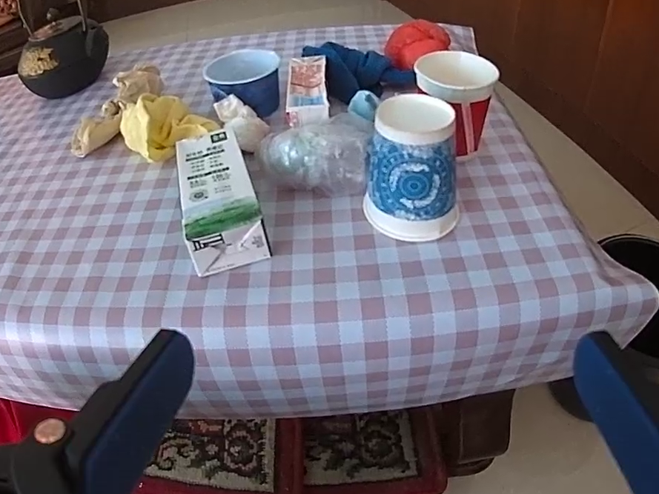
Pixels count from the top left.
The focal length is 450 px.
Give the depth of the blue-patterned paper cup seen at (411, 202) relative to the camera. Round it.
Roughly 12in.
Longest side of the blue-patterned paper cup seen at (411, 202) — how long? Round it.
I'd guess 4in.
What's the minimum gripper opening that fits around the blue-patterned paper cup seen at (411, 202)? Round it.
2in wide.
